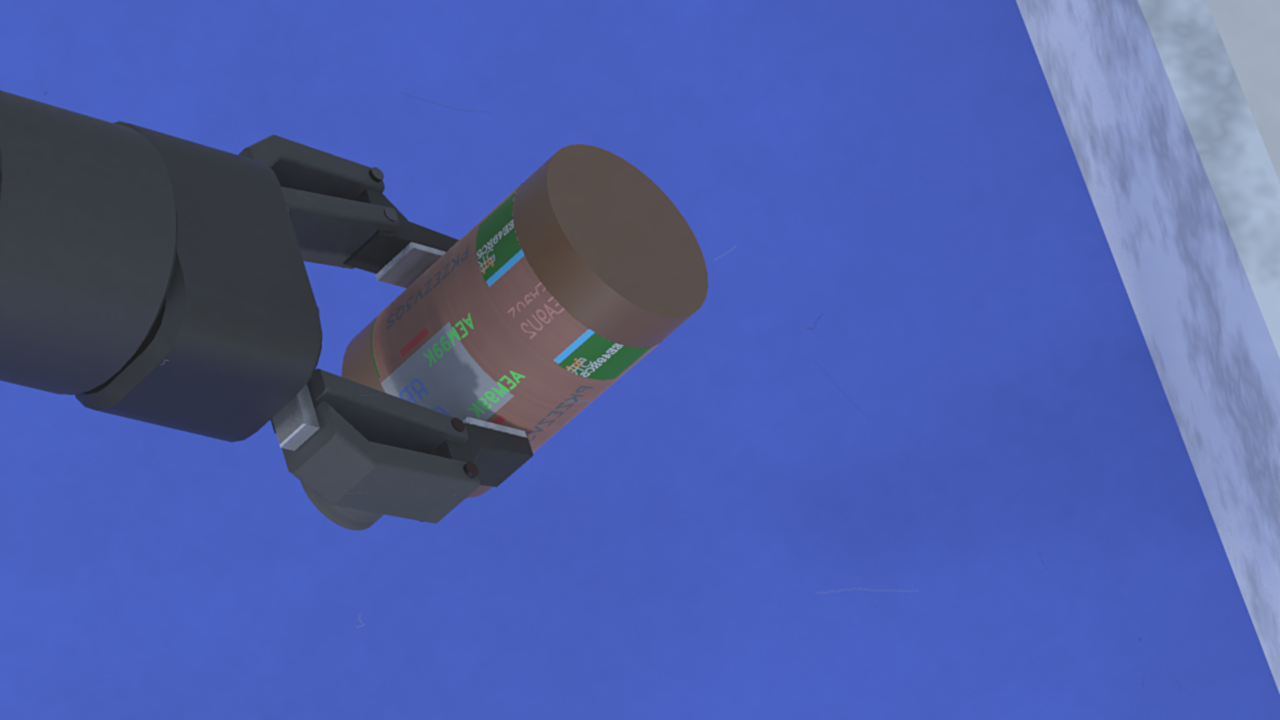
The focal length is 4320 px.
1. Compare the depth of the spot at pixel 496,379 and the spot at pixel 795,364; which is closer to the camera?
The spot at pixel 496,379
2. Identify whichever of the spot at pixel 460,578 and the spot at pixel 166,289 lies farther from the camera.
The spot at pixel 460,578
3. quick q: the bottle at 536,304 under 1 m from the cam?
No
